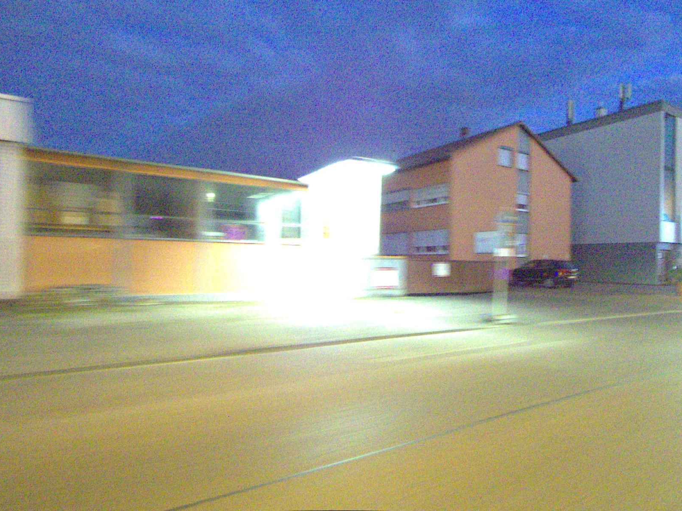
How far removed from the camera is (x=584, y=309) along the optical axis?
14.9 metres

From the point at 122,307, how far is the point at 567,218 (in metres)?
31.2

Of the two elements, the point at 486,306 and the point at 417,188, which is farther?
the point at 417,188

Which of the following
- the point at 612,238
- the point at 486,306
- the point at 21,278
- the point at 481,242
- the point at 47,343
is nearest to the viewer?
the point at 47,343

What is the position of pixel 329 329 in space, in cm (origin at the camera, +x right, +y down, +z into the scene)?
(-27, 161, 947)

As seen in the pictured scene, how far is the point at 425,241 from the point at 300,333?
67.1ft

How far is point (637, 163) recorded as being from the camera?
32.5 m

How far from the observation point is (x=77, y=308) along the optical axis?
1180 centimetres

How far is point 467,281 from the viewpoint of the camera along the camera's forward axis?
20.7m

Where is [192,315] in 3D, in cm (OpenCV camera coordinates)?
(-398, 155, 1123)

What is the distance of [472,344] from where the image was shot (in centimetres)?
824

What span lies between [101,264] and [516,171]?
85.4ft

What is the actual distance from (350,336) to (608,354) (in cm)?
472

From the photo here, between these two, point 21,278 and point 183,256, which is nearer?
point 21,278

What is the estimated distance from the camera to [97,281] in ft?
41.3

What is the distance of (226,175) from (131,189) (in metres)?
2.98

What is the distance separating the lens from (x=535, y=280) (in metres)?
25.6

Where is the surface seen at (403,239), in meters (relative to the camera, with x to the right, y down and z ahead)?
(4.47, -1.07, 30.08)

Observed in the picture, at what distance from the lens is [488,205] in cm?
2757

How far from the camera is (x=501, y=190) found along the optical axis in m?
28.2

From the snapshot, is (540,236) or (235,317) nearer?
(235,317)

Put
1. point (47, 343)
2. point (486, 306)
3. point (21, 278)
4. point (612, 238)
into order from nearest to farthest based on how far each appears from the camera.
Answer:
point (47, 343) → point (21, 278) → point (486, 306) → point (612, 238)

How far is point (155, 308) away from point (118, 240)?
2333 millimetres
